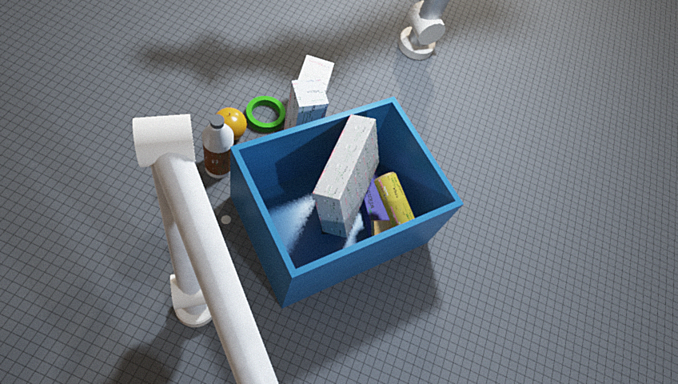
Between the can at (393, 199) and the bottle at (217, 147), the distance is forty centimetres.
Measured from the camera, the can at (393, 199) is one hundred seven centimetres away.
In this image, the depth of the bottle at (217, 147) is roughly one hundred seven centimetres.
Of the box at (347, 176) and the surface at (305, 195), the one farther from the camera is the surface at (305, 195).
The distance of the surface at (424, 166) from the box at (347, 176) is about twenty-one centimetres.
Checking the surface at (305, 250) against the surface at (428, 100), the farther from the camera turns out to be the surface at (428, 100).
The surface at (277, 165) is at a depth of one hundred twelve centimetres.
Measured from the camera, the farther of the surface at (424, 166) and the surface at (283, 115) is the surface at (283, 115).
